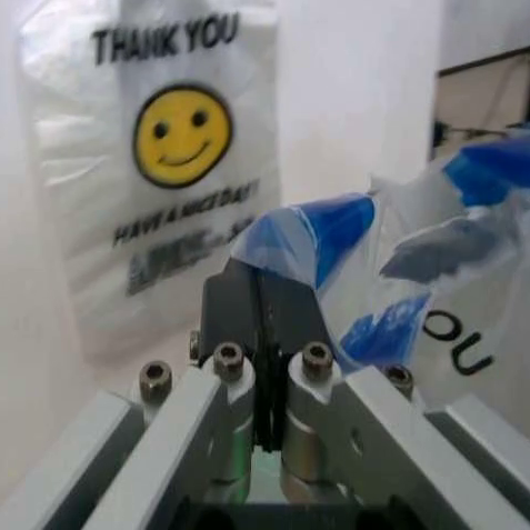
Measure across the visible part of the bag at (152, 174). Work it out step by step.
Physical size ≈ 30.1 cm
Opposite edges: (39, 176), (277, 172)
Apparent size = √((277 - 39)² + (176 - 172)²) = 238 px
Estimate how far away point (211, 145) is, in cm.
44.2
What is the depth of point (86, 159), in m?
0.368
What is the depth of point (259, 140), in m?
0.476
